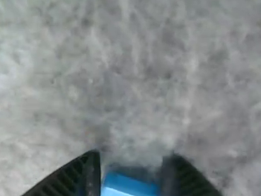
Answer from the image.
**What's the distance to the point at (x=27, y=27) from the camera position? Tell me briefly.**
101mm, roughly.

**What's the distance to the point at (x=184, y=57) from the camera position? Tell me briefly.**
103mm, roughly.

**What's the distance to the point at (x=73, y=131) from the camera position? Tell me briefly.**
114mm, roughly.

